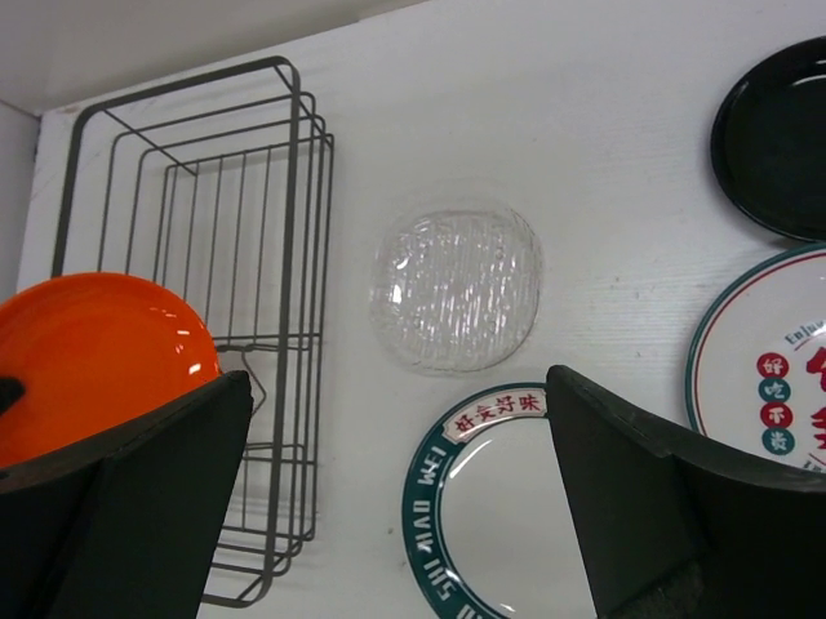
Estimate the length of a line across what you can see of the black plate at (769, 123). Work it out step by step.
True size ≈ 12.3 cm
Edge pixels: (768, 58), (768, 227)
Size in the image = 227 - 58 = 169 px
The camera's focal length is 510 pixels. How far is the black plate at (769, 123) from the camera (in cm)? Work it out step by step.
Depth = focal length · true size / size in the image = 510 · 12.3 / 169 = 37.1 cm
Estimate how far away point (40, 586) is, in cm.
6.7
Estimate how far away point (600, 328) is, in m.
0.39
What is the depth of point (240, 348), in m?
0.49
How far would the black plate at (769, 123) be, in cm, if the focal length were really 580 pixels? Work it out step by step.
Depth = focal length · true size / size in the image = 580 · 12.3 / 169 = 42.2 cm
